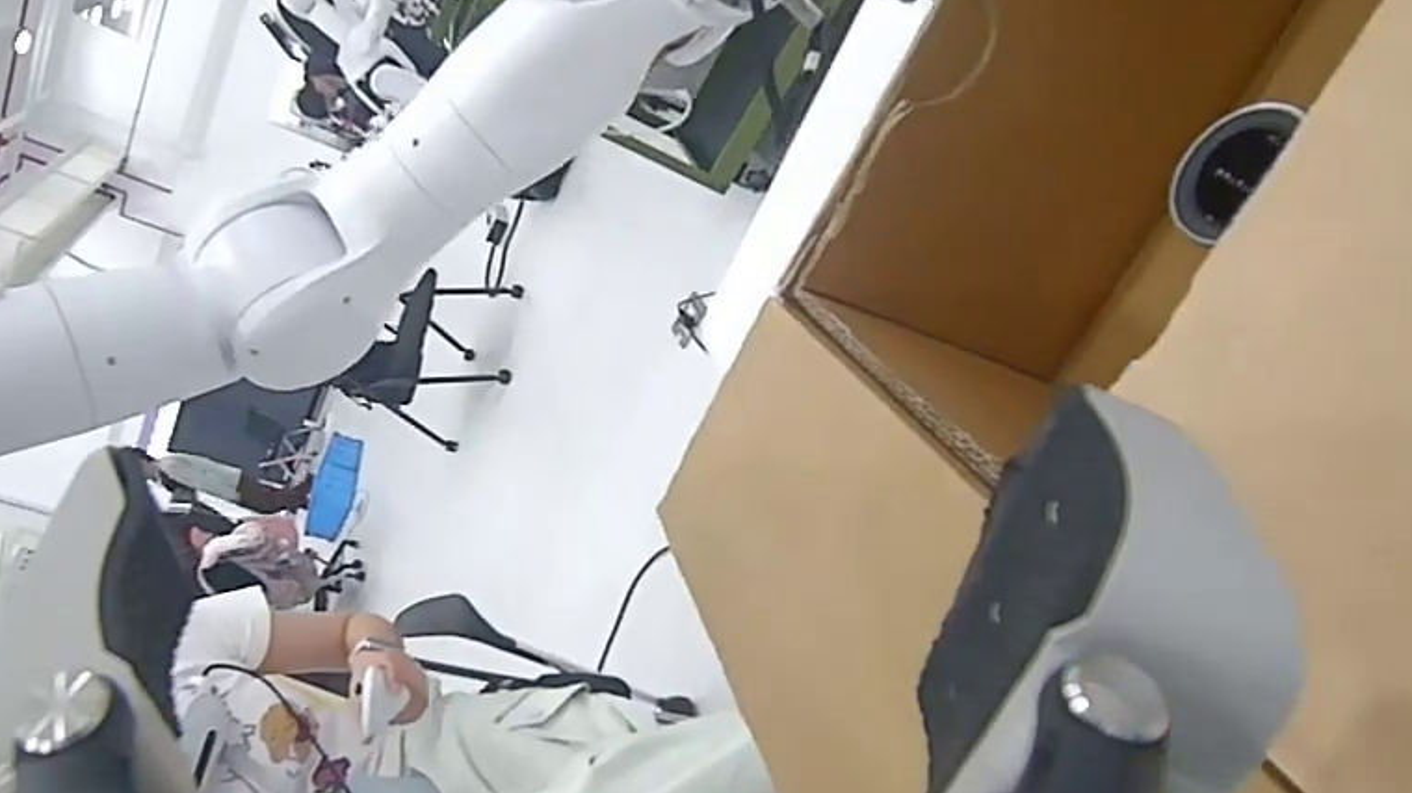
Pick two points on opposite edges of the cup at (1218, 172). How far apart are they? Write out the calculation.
Actual size: about 5.1 cm
Edges: (1177, 230), (1270, 102)
Apparent size = sqrt((1270 - 1177)^2 + (230 - 102)^2) = 158 px
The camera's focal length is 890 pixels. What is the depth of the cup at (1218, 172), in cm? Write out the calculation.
Distance = focal length * actual size / apparent size = 890 * 5.1 / 158 = 28.7 cm
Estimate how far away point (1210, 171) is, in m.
0.31
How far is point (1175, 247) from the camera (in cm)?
38.8
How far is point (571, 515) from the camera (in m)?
2.54
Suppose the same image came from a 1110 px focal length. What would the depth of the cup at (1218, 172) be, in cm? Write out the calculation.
Distance = focal length * actual size / apparent size = 1110 * 5.1 / 158 = 35.8 cm
